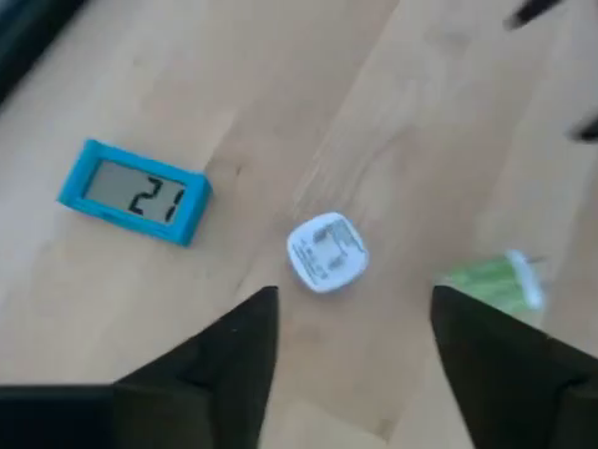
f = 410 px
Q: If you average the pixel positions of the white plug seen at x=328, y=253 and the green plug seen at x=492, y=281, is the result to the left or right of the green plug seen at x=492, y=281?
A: left
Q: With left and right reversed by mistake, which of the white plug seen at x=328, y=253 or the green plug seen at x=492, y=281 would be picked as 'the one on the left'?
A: the green plug
